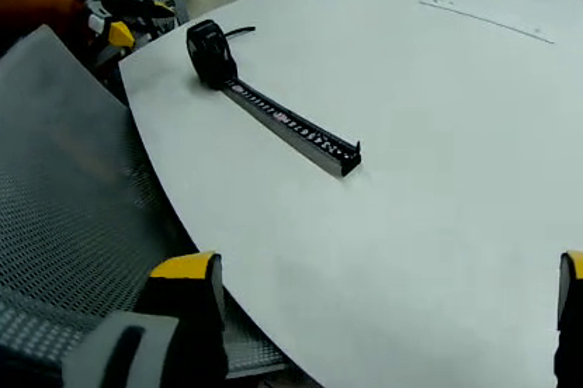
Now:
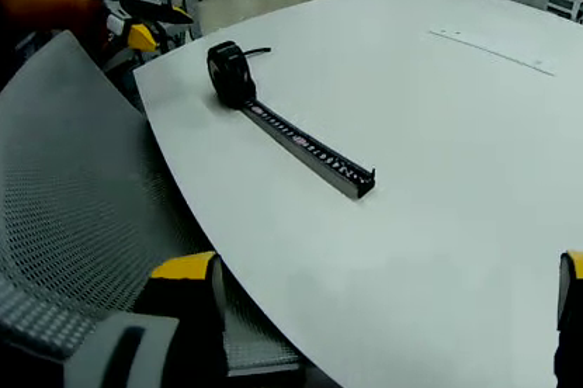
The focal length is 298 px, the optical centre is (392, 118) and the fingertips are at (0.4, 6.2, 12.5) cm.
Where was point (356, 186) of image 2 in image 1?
[340, 162]
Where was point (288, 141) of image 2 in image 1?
[269, 118]
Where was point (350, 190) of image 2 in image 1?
[334, 167]
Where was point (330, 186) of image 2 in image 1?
[313, 164]
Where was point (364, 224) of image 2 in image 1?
[350, 204]
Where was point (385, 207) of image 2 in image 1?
[372, 184]
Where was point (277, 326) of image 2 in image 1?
[259, 326]
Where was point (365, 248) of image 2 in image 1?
[352, 231]
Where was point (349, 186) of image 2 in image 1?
[332, 162]
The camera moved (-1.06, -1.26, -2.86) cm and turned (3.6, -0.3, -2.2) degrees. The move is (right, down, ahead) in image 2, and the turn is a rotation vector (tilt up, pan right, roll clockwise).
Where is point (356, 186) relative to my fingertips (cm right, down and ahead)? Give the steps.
In image 1: (340, 162)
Lens distortion: small
Without the rotation = (340, 162) rotated by (-3.6, 0.3, 2.2) degrees = (339, 179)
Parallax in x = 339 − 356 = -17 px
Pixels from centre = 339 − 392 = -53 px
Depth = (focal length × move right − pixels from centre × move ahead) ÷ parallax = (298 × (-1.06) − (-53) × (-2.86)) ÷ (-17) = (-315.88 − 151.58) ÷ (-17) = -467.46 ÷ (-17) = 27.5 cm
Right of the camera ≈ -3.4 cm
Down from the camera ≈ 6.5 cm
Offset = (right, down, depth) − fingertips = (-3.4, 6.5, 27.5) − (0.4, 6.2, 12.5) = (-3.8, 0.3, 15.0) cm
Is that point where the fingertips would close? no
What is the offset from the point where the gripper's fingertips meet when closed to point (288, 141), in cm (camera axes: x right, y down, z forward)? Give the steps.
In image 1: (269, 118)
Lens distortion: too large to triangulate
Depth ≈ 32.8 cm
Right of the camera ≈ -12.0 cm
Down from the camera ≈ 2.7 cm
Offset = (right, down, depth) − fingertips = (-12.0, 2.7, 32.8) − (0.4, 6.2, 12.5) = (-12.4, -3.5, 20.3) cm
Is that point where the fingertips would close? no
